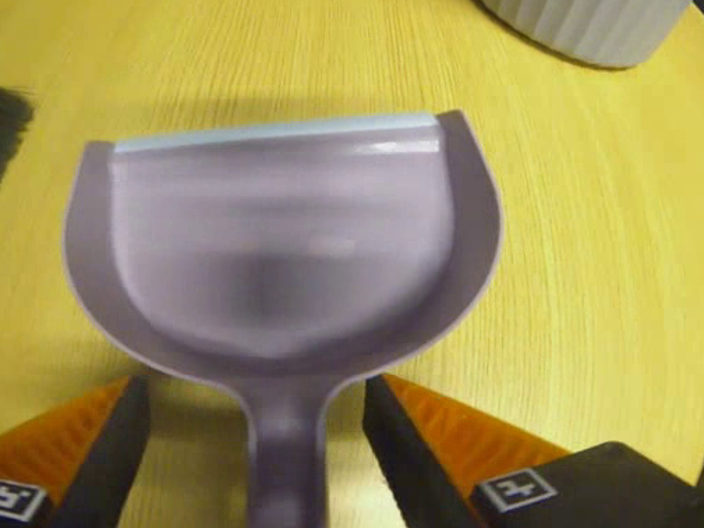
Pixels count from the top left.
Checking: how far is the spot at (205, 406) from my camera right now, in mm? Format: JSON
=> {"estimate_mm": 168}
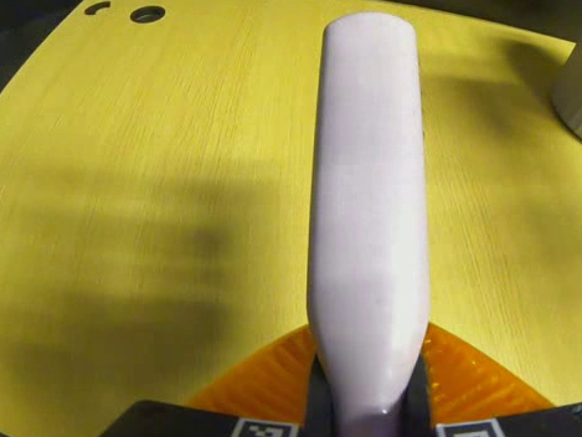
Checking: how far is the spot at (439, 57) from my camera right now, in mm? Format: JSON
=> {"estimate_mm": 521}
